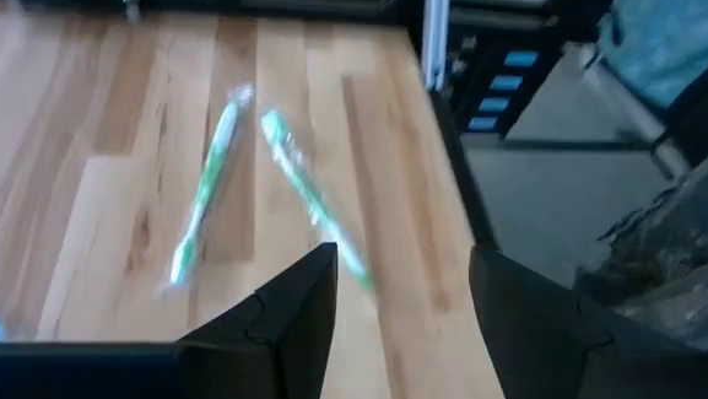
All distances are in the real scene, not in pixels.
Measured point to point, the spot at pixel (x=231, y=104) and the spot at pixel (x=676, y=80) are 208.3 centimetres apart.
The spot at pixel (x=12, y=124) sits 33.4 centimetres from the camera.
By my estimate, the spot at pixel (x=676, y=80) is 169.8 centimetres from the camera.
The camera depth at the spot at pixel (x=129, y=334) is 26.0 centimetres.
